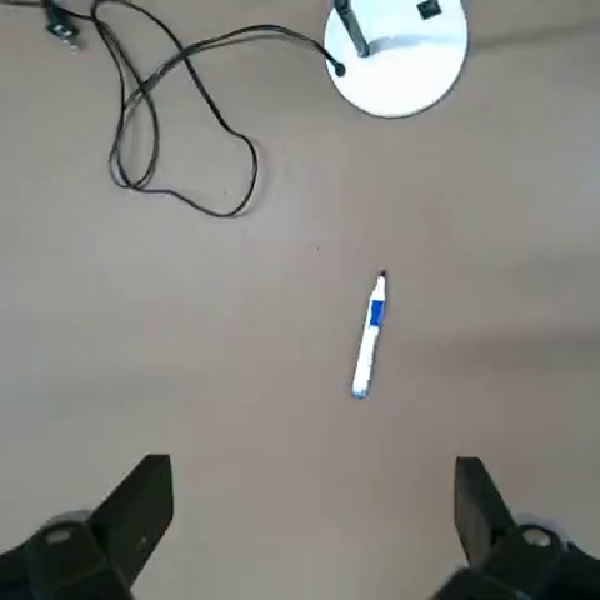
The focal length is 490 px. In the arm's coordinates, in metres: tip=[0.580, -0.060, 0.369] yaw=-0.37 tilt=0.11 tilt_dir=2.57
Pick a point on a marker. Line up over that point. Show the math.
Marker: pixel (374, 319)
Spot straight below the gripper: (375, 319)
Gap right in the image: about -0.001 m
Gap up in the image: about 0.001 m
Image right, in the arm's axes = (cos(yaw), sin(yaw)) = (cos(-0.37), sin(-0.37)) = (0.932, -0.362)
Image up, in the arm's axes = (-sin(yaw), cos(yaw)) = (0.362, 0.932)
Move = gap right * image right + gap up * image up = -0.001 * (0.932, -0.362) + 0.001 * (0.362, 0.932) = (-0.001, 0.001) m
Target = tip + move = (0.580, -0.060) + (-0.001, 0.001) = (0.579, -0.059) m
Distance to move = sqrt((-0.001)^2 + 0.001^2) = 0.001 m
Lined up already (within 0.02 m)? 0.001 < 0.02, so yes
